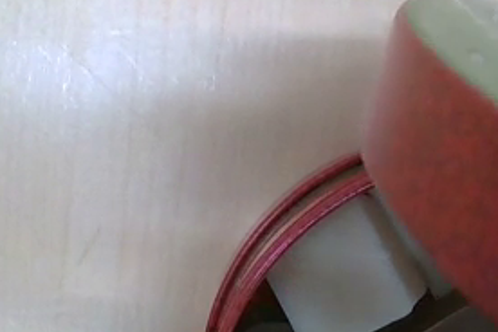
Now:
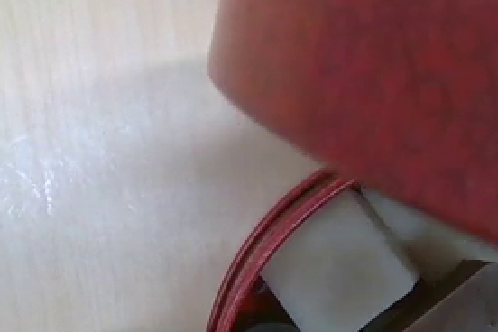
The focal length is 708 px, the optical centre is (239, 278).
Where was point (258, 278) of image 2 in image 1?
moved
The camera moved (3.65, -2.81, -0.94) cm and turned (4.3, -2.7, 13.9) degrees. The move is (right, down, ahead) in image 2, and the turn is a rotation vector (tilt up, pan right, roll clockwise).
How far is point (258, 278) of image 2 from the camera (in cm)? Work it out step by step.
In image 1: it moved, so can't triangulate
Estimated depth ~ 14.0 cm
